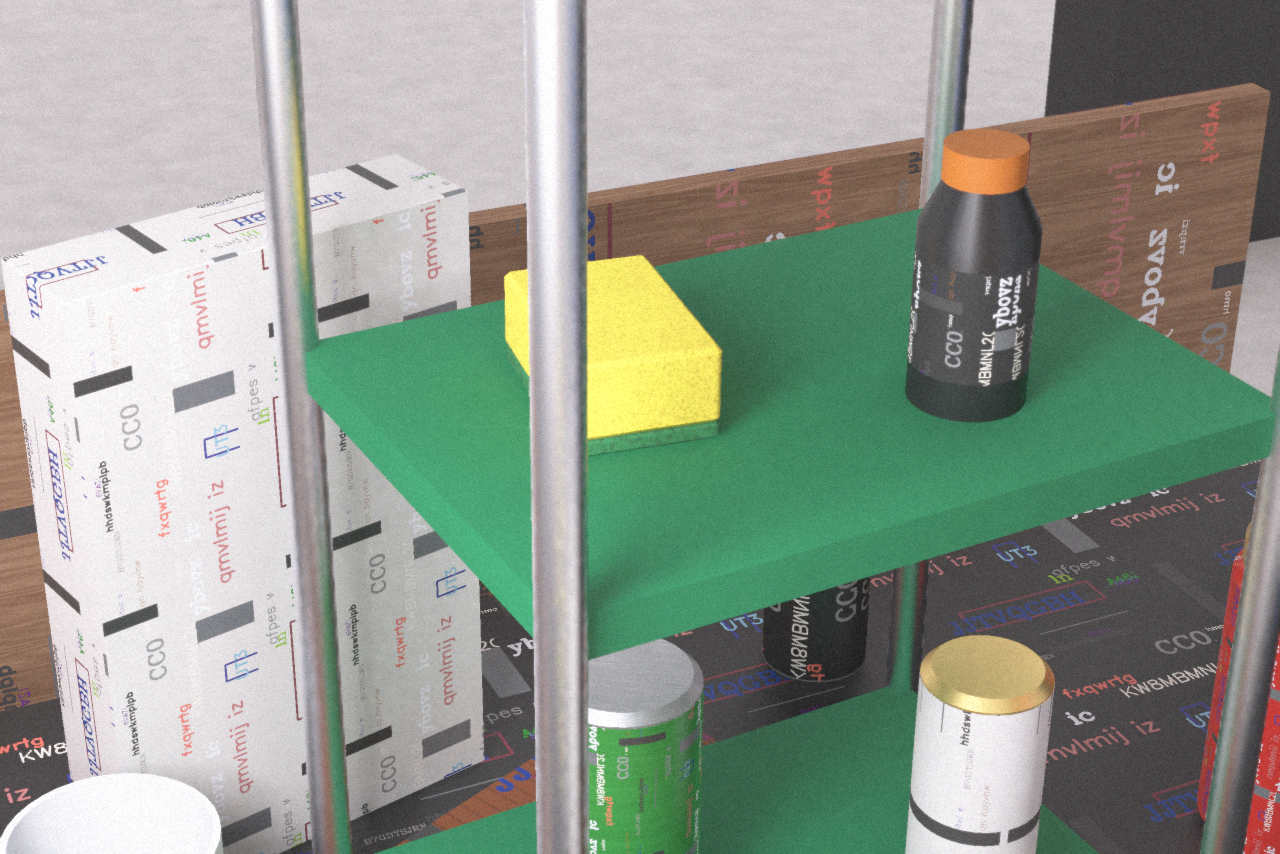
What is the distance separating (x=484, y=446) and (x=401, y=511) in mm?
204

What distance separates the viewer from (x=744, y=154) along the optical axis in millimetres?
4014

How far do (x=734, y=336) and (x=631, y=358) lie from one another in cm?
10.7

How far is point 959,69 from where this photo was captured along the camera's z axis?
3.178 feet

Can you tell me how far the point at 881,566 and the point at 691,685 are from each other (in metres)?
0.166

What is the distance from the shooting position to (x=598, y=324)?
811 millimetres

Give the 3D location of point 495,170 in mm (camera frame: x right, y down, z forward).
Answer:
(-251, -445, 3937)

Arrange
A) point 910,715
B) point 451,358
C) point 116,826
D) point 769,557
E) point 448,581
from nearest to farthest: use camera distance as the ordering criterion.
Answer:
point 769,557, point 451,358, point 116,826, point 448,581, point 910,715

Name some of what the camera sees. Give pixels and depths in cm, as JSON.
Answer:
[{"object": "box", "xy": [207, 504], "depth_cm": 93.0}]

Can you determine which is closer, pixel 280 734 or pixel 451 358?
pixel 451 358

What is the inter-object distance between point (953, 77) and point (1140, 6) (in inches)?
99.53

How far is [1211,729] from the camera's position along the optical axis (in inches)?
40.71

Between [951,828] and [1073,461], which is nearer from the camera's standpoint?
[1073,461]

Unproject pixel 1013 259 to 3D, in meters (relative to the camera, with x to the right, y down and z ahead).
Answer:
(0.131, -0.059, 0.796)

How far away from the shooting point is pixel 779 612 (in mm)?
1140

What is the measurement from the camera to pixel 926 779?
90.8 centimetres

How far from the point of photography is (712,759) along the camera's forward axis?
1.067m

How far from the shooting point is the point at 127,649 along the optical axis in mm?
932
